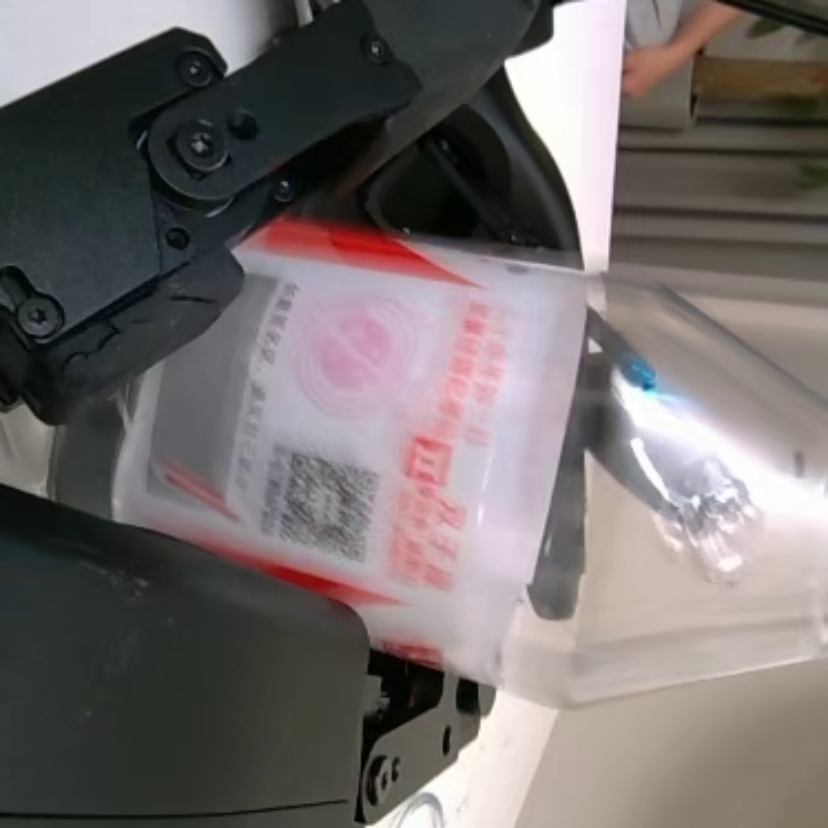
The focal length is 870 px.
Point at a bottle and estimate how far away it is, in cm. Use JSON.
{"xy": [570, 499], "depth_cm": 8.8}
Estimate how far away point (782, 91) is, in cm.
169.3
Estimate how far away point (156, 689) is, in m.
0.069
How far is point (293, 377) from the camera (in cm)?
9.8
